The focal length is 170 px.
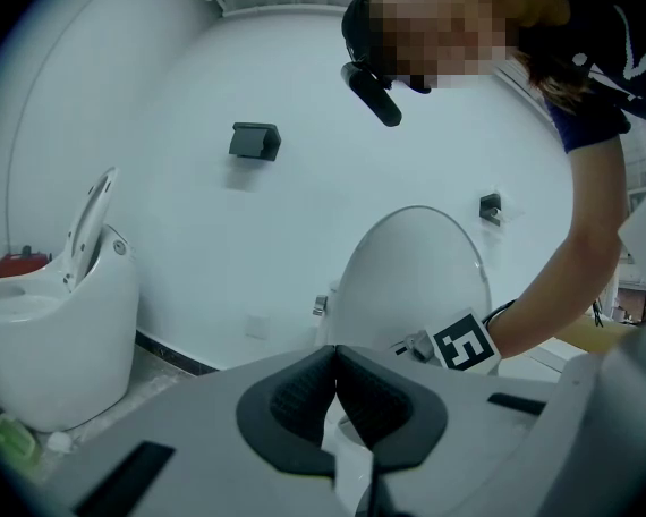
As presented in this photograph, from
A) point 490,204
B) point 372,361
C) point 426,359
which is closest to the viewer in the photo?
point 372,361

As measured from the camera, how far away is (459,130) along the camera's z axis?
0.66 metres

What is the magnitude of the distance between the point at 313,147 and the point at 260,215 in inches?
14.34

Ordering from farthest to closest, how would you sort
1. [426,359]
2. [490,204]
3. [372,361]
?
1. [490,204]
2. [426,359]
3. [372,361]

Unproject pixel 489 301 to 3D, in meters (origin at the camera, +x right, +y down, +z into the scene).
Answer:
(0.382, 0.097, 0.287)

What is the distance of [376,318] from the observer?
11.76 inches

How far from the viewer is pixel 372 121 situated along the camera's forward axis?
2.163 ft

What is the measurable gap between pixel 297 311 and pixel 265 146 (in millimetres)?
683

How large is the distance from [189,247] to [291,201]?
1.631 ft

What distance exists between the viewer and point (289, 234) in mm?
654

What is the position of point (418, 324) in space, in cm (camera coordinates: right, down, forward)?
(19.0, 13.3, 29.8)

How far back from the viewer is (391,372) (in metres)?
0.07

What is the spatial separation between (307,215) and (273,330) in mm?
476

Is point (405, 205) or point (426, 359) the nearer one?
point (426, 359)

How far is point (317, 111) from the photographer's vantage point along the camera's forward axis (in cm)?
66.1

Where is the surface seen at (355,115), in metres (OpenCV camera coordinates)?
(0.140, -0.675, 0.660)

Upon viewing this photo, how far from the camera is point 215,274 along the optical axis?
2.151 feet

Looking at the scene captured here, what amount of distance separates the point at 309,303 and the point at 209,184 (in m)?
0.68

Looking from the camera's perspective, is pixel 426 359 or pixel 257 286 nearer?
pixel 426 359

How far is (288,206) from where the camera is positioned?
25.83 inches

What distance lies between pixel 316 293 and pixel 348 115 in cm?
81.6

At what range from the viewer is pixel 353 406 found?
3.24 inches

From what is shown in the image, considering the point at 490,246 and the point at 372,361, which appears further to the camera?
the point at 490,246
